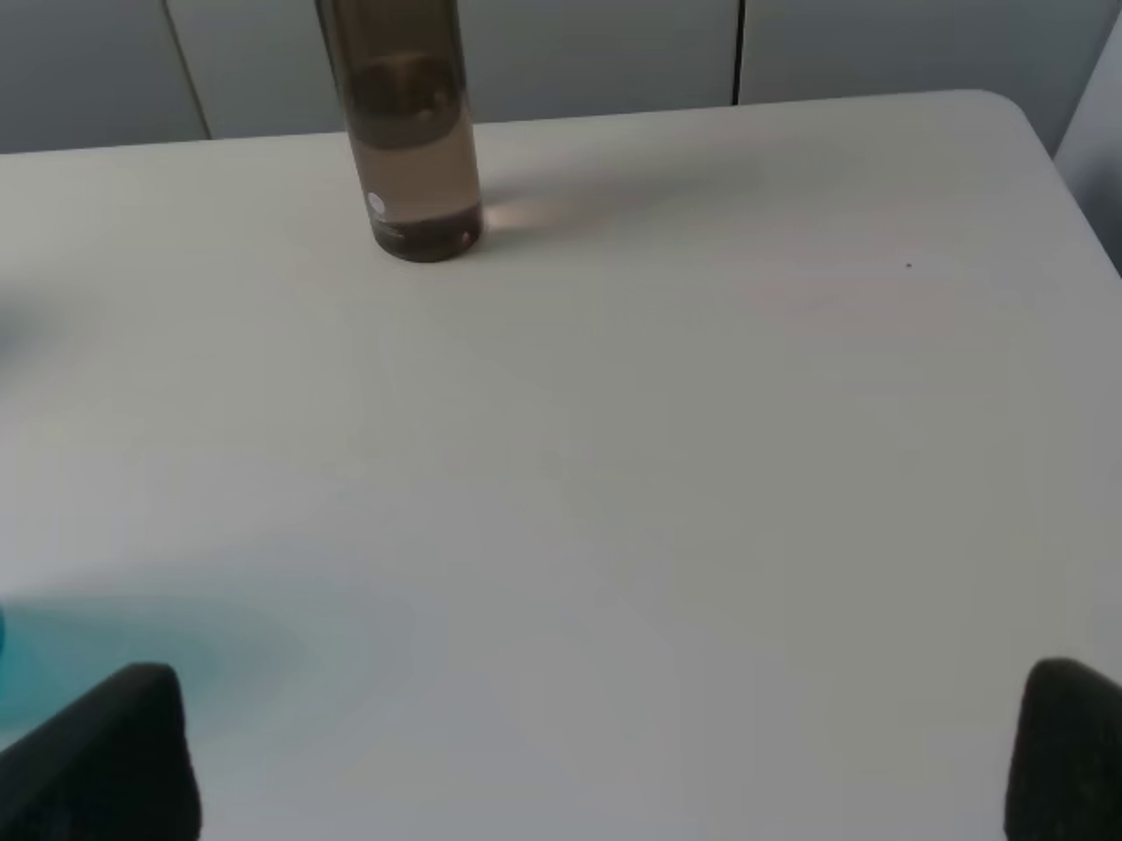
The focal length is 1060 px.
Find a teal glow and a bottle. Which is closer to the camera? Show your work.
Teal glow: pixel (106, 633), depth ≈ 35.6 cm
Bottle: pixel (412, 132), depth ≈ 44.7 cm
Comparison: 35.6 < 44.7
Answer: teal glow
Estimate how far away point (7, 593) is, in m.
0.37
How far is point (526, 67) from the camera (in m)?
0.67
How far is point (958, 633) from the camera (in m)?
0.34
